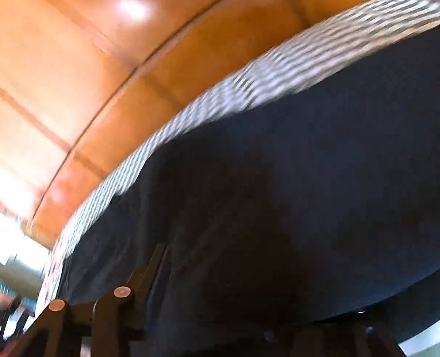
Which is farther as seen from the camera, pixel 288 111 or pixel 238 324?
pixel 288 111

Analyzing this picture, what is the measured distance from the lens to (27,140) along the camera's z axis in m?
0.559

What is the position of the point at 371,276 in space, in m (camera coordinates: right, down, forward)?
(0.082, 0.050, 0.090)

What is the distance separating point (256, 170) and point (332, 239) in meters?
0.099

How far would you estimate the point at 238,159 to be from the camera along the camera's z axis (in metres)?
0.226

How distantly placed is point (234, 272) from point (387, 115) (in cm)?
17.4

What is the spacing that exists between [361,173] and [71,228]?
0.800m

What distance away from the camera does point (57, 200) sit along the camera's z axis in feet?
2.475

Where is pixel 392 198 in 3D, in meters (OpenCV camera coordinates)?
(0.106, 0.011, 0.106)

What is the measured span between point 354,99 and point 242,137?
12.9cm

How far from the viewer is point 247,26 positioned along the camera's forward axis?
0.404m

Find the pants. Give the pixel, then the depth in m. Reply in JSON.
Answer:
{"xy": [336, 173], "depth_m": 0.145}

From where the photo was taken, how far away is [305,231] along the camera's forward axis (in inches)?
5.33

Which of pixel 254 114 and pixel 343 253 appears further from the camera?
pixel 254 114

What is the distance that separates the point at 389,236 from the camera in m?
0.095

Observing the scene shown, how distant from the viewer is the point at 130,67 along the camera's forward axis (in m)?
0.460

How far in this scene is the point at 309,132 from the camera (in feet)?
0.611

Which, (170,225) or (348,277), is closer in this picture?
(348,277)
